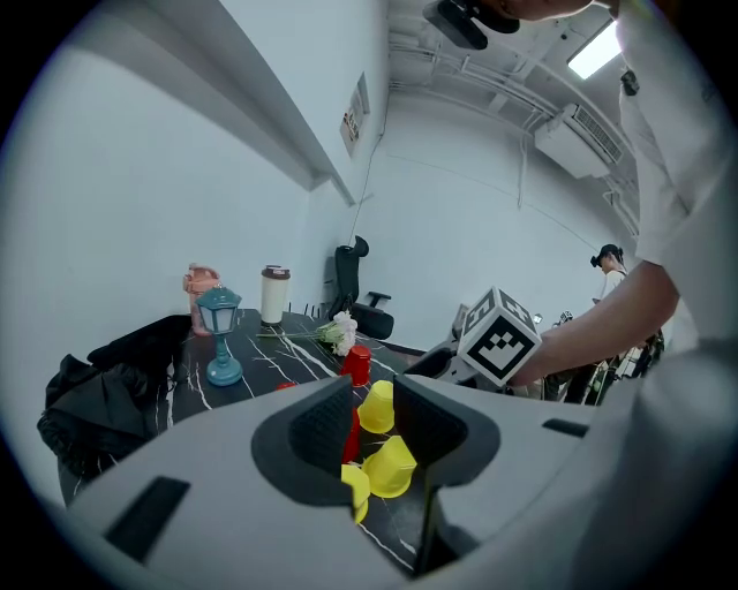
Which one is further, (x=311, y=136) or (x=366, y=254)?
(x=366, y=254)

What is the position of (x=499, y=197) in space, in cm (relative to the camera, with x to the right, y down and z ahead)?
(143.5, -105.8, 156.5)

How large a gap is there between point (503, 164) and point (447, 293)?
1.71 m

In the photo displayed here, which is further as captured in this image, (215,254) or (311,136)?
(311,136)

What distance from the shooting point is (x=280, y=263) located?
946mm

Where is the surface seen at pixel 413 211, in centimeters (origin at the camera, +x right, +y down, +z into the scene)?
(41.9, -82.1, 167.2)

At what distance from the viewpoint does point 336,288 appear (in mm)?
1672

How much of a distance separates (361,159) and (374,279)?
1170 millimetres

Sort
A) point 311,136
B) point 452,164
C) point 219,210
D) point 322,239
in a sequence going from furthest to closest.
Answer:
point 452,164 → point 322,239 → point 311,136 → point 219,210

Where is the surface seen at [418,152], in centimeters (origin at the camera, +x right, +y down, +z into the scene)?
(48.7, -148.9, 154.7)

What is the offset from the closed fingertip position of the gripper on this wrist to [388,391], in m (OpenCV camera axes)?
(0.019, 0.119, 0.164)

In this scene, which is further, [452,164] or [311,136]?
[452,164]

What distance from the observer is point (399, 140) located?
5.017 feet

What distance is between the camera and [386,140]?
5.045ft

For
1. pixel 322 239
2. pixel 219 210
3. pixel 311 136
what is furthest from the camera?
pixel 322 239

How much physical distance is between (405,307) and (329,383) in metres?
1.81

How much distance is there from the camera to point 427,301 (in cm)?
183.7

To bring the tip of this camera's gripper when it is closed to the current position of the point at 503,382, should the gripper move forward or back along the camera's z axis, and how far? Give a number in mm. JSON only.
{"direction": "forward", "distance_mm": 35}

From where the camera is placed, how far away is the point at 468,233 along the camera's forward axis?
65.83 inches

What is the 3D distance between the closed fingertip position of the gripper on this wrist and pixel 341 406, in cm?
3.5

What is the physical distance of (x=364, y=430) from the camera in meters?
0.26

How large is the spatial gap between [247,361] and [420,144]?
2.27 meters

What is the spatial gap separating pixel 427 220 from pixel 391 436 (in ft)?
5.95

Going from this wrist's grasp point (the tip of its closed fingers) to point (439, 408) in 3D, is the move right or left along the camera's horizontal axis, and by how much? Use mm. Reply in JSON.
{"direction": "right", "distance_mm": 20}

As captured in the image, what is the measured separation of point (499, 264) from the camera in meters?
1.70

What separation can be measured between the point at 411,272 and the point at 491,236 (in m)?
1.00

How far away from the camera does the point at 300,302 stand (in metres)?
1.18
